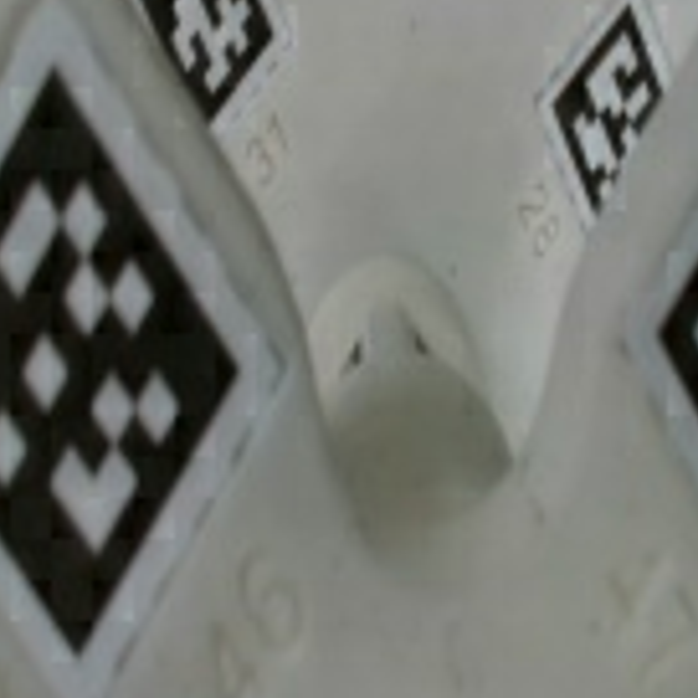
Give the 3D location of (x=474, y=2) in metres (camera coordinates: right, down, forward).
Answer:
(0.026, -0.040, 0.166)

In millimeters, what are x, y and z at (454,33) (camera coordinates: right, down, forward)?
(22, -36, 166)

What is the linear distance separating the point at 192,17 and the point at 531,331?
79 mm

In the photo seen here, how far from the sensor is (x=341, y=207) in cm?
17.0

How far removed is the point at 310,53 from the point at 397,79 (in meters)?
0.018

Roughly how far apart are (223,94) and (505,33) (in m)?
0.058

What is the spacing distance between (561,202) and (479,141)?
0.063 feet

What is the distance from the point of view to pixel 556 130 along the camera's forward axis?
0.556 feet

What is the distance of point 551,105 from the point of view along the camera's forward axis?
0.554 feet

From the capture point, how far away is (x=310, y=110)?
0.167m

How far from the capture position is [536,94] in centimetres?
16.8

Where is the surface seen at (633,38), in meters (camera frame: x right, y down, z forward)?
(0.059, -0.036, 0.167)

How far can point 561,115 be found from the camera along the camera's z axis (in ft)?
0.554

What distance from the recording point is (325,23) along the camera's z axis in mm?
165

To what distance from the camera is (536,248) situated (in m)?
0.172

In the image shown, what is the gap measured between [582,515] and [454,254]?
0.355 feet

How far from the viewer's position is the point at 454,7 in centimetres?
16.6

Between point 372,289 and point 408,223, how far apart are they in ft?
0.040
